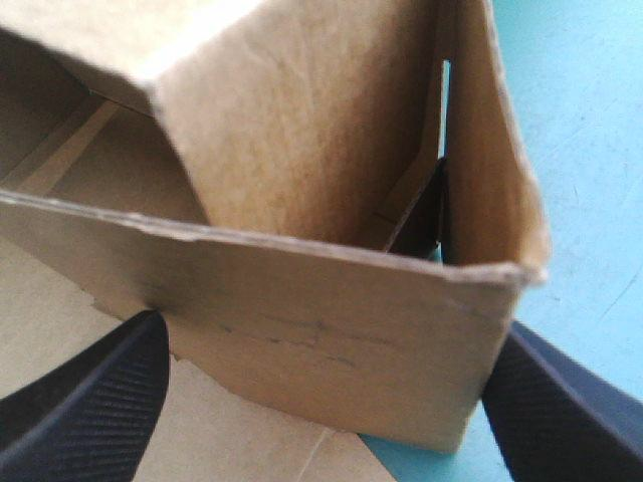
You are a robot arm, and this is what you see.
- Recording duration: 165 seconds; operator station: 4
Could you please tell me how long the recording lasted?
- 165 seconds
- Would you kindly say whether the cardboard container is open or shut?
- Open
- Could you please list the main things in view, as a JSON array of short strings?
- ["brown cardboard box", "blue surface", "dark gripper fingers"]
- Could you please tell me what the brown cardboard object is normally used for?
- Storing or shipping items
- What's the distance from my viewpoint to the spot at pixel (128, 381)? Use a full sentence.
- The spot at pixel (128, 381) lies at roughly 0.099 m from the camera.
- distance camera the point at pixel (593, 121)
Use a full sentence.
- The point at pixel (593, 121) lies at roughly 0.291 m from the camera.
